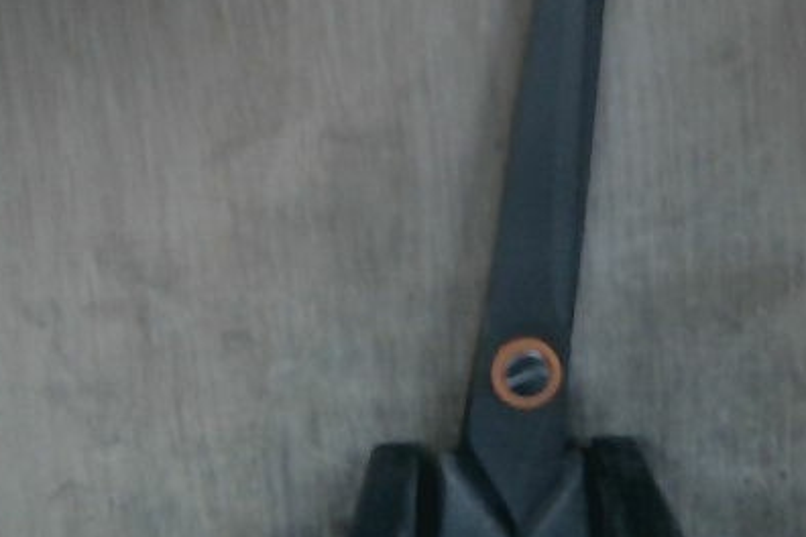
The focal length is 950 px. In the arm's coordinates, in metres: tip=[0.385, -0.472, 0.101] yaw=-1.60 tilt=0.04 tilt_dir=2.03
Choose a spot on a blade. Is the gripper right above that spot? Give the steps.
Blade: pixel (558, 114)
Going straight down, the gripper lands at: (499, 495)
Error right in the picture: about 0.009 m
Error up in the picture: about 0.065 m
Picture right, in the arm's axes = (cos(yaw), sin(yaw)) = (cos(-1.60), sin(-1.60)) = (-0.029, -1.000)
Picture up, in the arm's axes = (-sin(yaw), cos(yaw)) = (1.000, -0.029)
Move = error right * picture right + error up * picture up = 0.009 * (-0.029, -1.000) + 0.065 * (1.000, -0.029) = (0.065, -0.011) m
Goal = tip + move = (0.385, -0.472) + (0.065, -0.011) = (0.450, -0.483) m
Distance to move = sqrt(0.065^2 + (-0.011)^2) = 0.066 m
Lined up (within 0.02 m)? 0.066 >= 0.02, so no
